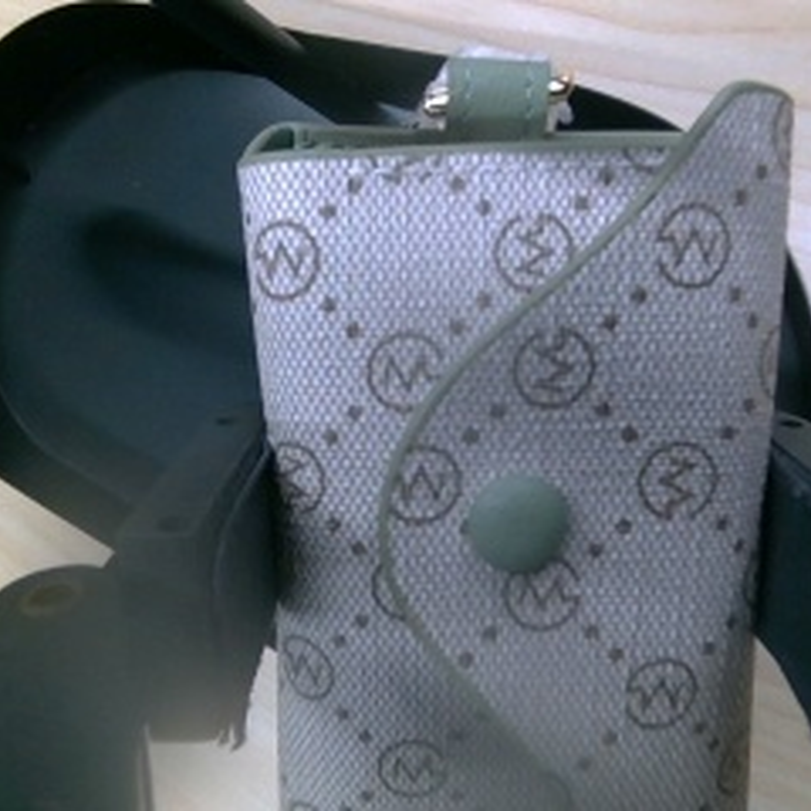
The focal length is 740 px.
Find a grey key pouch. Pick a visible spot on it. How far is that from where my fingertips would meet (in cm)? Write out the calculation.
Where the fingertips would meet: at (492, 447), depth ≈ 11.2 cm
Grey key pouch: at (515, 508), depth ≈ 7.6 cm
Ahead = object depth - fingertip depth = 7.6 - 11.2 = -3.6 cm
Right of the fingertips ≈ 0.0 cm
Down from the fingertips ≈ 0.4 cm
Distance = sqrt(ahead^2 + right^2 + down^2) = sqrt((-3.6)^2 + 0.0^2 + 0.4^2) = 3.6 cm
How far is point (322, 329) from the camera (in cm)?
7.6
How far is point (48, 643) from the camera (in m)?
0.06
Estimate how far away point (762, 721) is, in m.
0.17
